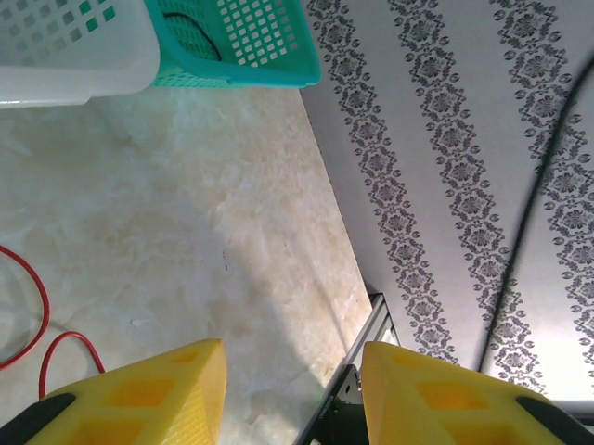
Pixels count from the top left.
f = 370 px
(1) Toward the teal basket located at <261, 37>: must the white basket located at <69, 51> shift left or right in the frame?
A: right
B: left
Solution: A
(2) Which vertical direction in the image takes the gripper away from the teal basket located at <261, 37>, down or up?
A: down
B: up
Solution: A
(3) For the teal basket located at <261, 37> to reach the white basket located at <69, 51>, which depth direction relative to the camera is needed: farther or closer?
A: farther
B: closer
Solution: B
